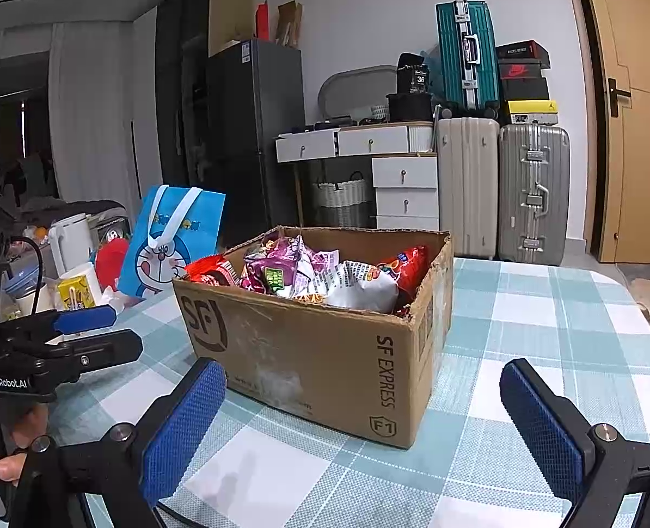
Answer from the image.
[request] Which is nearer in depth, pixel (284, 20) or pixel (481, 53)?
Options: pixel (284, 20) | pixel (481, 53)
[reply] pixel (481, 53)
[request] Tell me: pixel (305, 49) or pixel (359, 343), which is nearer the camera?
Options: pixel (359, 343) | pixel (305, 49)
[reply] pixel (359, 343)
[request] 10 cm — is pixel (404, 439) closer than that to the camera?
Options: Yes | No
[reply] No
